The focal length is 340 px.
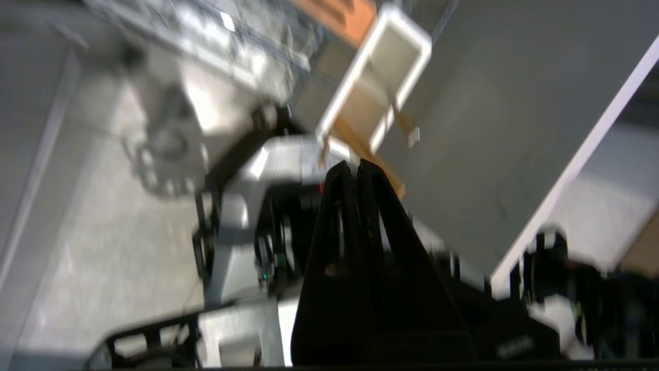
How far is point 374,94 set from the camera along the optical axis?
407mm

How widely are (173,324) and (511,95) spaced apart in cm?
47.7

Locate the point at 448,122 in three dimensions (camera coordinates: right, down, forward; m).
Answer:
(0.134, -0.077, 0.375)

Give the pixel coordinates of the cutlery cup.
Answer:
(407, 36)

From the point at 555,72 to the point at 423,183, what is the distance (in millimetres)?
162

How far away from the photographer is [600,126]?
0.236m

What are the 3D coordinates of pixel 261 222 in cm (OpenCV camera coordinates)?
(-16.9, 7.9, 84.1)

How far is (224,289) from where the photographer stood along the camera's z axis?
0.836 m

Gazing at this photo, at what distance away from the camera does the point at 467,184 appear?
327 mm

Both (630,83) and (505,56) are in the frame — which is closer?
(630,83)

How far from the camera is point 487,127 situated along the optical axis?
324 mm

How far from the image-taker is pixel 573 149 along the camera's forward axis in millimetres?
244

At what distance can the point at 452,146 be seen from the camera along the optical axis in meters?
0.359

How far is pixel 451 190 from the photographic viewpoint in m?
0.342

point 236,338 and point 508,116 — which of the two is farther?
point 236,338

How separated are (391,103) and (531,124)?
16.3 centimetres

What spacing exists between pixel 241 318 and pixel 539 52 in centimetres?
46.0

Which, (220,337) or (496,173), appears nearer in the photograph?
(496,173)
